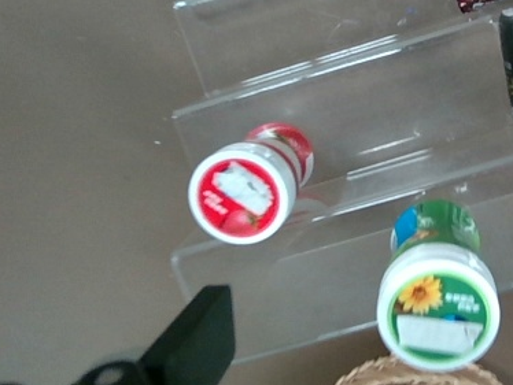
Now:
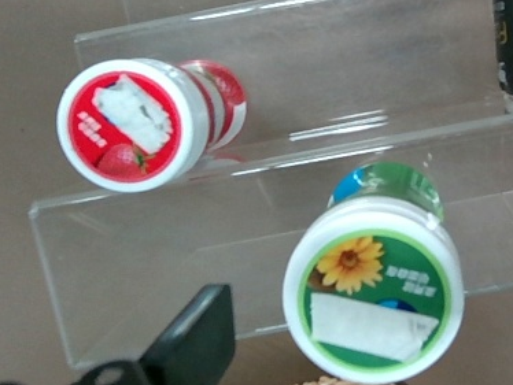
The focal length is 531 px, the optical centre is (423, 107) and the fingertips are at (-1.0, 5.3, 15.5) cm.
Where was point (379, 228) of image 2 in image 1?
[437, 269]
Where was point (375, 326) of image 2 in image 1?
[441, 333]
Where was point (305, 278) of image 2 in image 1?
[391, 306]
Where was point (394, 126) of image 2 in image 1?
[432, 161]
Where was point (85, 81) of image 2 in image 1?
[206, 168]
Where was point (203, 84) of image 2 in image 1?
[283, 150]
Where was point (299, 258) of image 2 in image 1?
[386, 293]
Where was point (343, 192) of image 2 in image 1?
[403, 230]
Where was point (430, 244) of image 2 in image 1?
[472, 276]
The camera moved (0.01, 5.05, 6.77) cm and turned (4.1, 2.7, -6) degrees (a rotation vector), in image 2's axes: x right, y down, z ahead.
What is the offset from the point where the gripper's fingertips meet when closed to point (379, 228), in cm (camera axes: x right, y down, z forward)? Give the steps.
Same point in image 1: (437, 269)
Lens distortion: small
Corrected for the turn = (437, 269) rotated by (-4.1, -2.7, 6) degrees = (393, 311)
Disparity in y = 311 - 228 = 83 px
Pixels from centre = 311 - 107 = 204 px
Depth = (focal length * move down - pixels from centre * move ahead) / disparity = (531 * 5.05 - 204 * 6.77) / 83 = (2681.55 - 1381.08) / 83 = 1300.47 / 83 = 15.7 cm
Right of the camera = (x - centre x) * depth / focal length = (379 - 423) * 15.7 / 531 = -1.3 cm
Down from the camera = (y - centre y) * depth / focal length = (228 - 107) * 15.7 / 531 = 3.6 cm
From the fingertips = (right, down, depth) - fingertips = (-1.3, 3.6, 15.7) - (-1.0, 5.3, 15.5) = (-0.3, -1.7, 0.2) cm
Between the fingers? maybe
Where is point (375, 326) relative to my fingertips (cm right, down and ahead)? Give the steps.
Same point in image 1: (441, 333)
Lens distortion: small
Corrected for the turn = (441, 333) rotated by (-4.1, -2.7, 6) degrees = (390, 379)
Disparity in y = 379 - 326 = 53 px
Pixels from centre = 379 - 107 = 272 px
Depth = (focal length * move down - pixels from centre * move ahead) / disparity = (531 * 5.05 - 272 * 6.77) / 53 = (2681.55 - 1841.44) / 53 = 840.11 / 53 = 15.9 cm
Right of the camera = (x - centre x) * depth / focal length = (375 - 423) * 15.9 / 531 = -1.4 cm
Down from the camera = (y - centre y) * depth / focal length = (326 - 107) * 15.9 / 531 = 6.6 cm
From the fingertips = (right, down, depth) - fingertips = (-1.4, 6.6, 15.9) - (-1.0, 5.3, 15.5) = (-0.4, 1.3, 0.4) cm
Between the fingers? maybe
